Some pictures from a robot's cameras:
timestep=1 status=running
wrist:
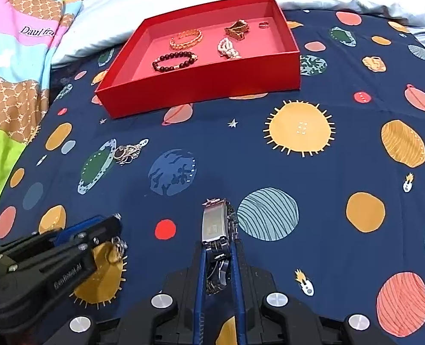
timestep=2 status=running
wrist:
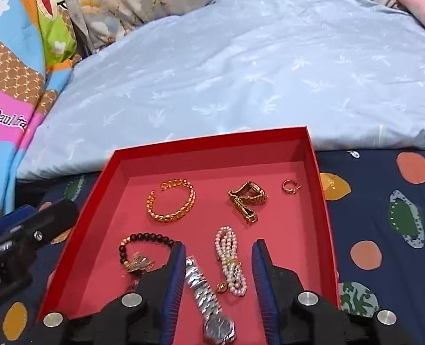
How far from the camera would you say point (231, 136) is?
Close to 29.3 cm.

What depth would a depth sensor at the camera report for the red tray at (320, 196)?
21.0 cm.

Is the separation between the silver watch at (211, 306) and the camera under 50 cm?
yes

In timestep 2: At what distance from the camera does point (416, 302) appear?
The camera is 15.2 cm from point (416, 302).

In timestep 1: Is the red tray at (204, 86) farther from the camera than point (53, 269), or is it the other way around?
The red tray at (204, 86) is further.

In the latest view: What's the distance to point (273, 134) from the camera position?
I'd estimate 28.4 cm.

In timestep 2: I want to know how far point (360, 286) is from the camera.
18.1 cm or so.

